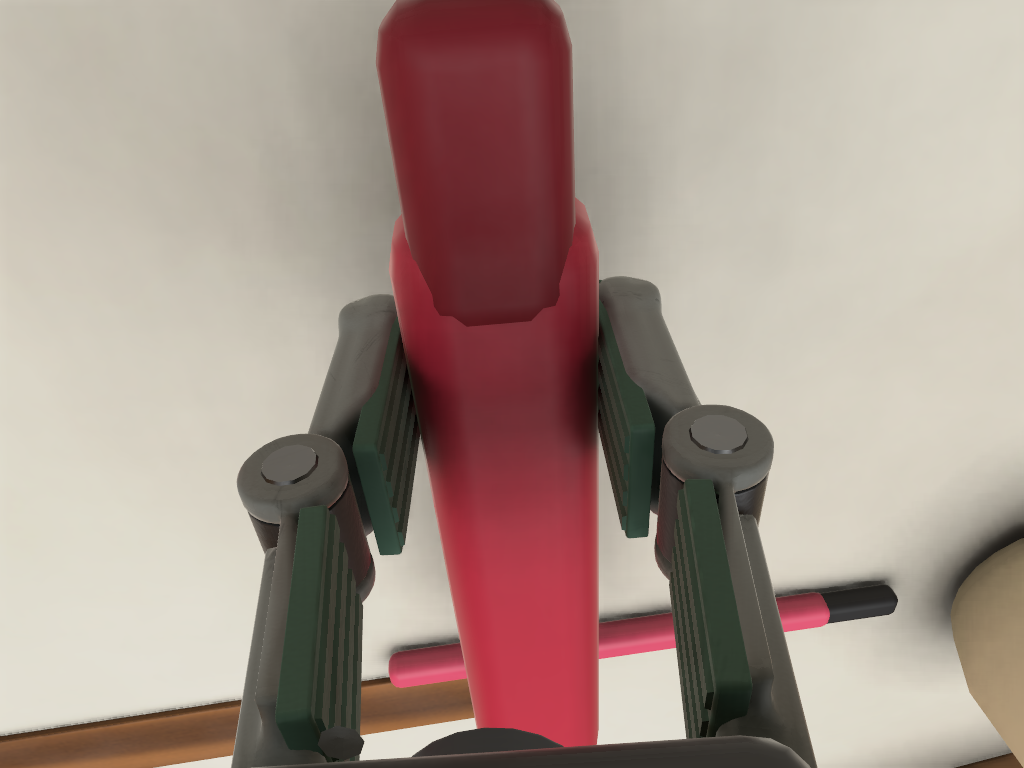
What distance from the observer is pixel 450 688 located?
0.277 m

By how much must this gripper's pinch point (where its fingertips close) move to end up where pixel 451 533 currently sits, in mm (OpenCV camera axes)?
(-11, 30, 11)

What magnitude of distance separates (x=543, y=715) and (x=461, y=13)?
16.0 cm

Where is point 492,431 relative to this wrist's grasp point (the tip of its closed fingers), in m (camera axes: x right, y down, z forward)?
(-0.002, 0.008, -0.008)

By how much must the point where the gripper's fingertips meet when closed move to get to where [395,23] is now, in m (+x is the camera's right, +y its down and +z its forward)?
(-0.013, -0.044, -0.045)

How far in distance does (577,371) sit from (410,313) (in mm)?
29

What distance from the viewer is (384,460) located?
10.9cm

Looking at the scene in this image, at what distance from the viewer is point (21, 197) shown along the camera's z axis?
15.5 cm

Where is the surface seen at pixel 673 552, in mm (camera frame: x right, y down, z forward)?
(23, 24, 104)

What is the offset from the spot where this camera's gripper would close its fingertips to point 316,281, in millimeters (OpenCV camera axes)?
(-45, -24, 38)

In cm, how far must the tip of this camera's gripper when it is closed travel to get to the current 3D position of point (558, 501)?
2.5

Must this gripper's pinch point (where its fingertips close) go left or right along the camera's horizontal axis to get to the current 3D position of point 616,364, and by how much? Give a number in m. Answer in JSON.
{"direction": "right", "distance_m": 0.018}

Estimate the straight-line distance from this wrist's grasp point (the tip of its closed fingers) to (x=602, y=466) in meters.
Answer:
0.094

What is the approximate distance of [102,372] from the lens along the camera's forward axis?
18.3 cm

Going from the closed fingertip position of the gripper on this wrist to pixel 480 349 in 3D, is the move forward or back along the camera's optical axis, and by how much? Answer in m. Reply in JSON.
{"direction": "back", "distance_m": 0.019}

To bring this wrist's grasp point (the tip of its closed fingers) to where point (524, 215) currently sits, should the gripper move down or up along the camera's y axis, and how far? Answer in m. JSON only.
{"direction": "up", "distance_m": 0.023}

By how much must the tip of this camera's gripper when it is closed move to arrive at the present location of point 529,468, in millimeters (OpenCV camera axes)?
(5, 15, -3)

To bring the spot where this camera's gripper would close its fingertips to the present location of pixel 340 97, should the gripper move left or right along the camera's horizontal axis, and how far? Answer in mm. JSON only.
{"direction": "left", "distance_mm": 34}

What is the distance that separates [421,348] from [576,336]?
0.025 m

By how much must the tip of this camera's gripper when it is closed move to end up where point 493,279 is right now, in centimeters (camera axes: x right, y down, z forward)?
(-0.1, -1.5, -2.7)
